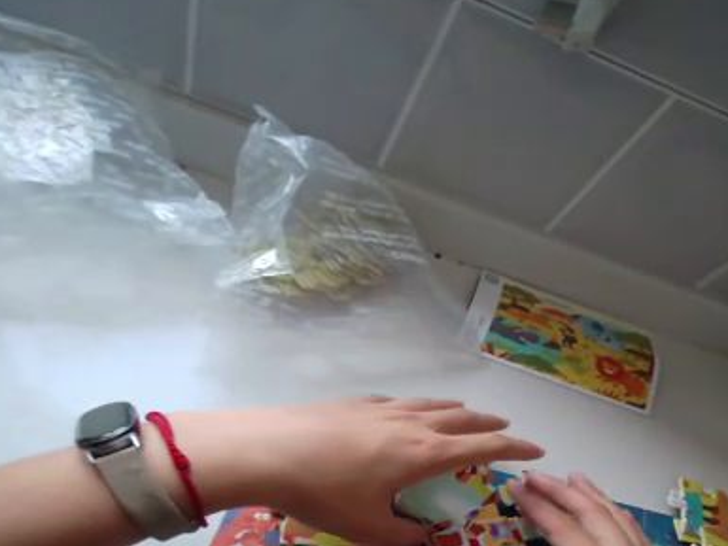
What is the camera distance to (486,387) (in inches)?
16.40

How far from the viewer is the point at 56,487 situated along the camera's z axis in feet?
0.611

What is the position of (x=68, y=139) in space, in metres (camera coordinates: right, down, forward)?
(-0.158, -0.089, 0.369)

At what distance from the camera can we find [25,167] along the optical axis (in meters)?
0.344

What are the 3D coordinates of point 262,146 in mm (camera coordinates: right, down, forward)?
(-57, -92, 386)

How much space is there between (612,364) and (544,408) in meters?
0.095

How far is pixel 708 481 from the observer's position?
39.1 cm

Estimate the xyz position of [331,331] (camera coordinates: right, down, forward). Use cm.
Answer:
(-2.3, 5.5, 42.1)

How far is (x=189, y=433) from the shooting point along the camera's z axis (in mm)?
214

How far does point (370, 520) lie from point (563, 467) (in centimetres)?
19.8

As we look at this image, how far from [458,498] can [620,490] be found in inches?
5.54

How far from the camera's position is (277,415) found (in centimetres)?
23.7

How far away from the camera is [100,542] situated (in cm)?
18.1

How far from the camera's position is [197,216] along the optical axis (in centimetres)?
39.0

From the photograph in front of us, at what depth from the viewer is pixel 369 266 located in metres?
0.458

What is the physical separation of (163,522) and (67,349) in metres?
0.205

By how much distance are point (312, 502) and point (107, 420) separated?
86 mm
